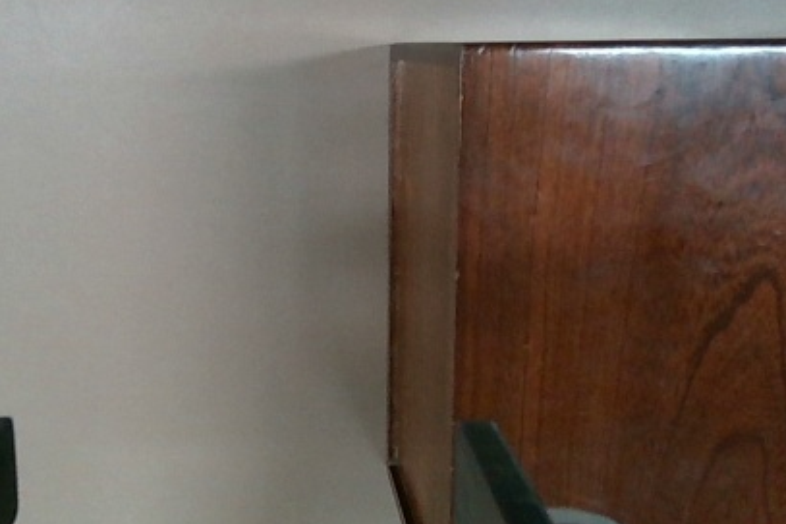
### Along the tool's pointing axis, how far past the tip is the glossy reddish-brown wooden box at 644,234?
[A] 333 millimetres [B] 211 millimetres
B

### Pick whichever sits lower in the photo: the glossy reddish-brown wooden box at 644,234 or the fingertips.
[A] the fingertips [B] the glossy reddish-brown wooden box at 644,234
A

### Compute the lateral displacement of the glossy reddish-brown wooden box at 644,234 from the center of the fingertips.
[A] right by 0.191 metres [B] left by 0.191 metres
A

